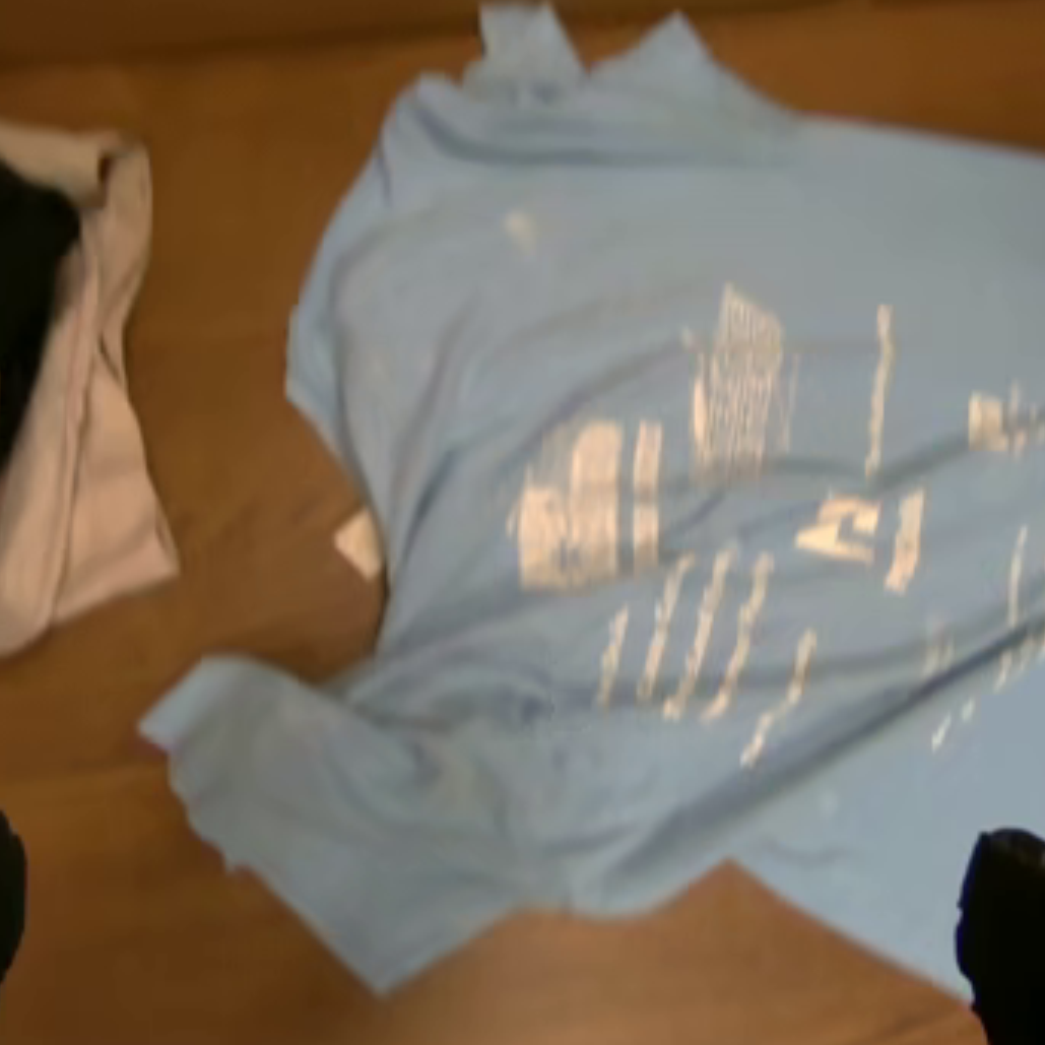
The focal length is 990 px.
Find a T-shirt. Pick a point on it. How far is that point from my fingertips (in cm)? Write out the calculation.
Where the fingertips would meet: at (488, 864), depth ≈ 9.5 cm
T-shirt: at (903, 449), depth ≈ 52.5 cm
Forward = object depth − fingertip depth = 52.5 − 9.5 = 43.0 cm
Right of the fingertips ≈ 21.6 cm
Down from the fingertips ≈ -6.8 cm
Total distance = √(forward² + right² + down²) = √(43.0² + 21.6² + (-6.8)²) = 48.6 cm
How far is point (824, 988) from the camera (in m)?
0.47
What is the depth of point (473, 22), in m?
0.56
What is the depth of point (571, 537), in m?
0.50
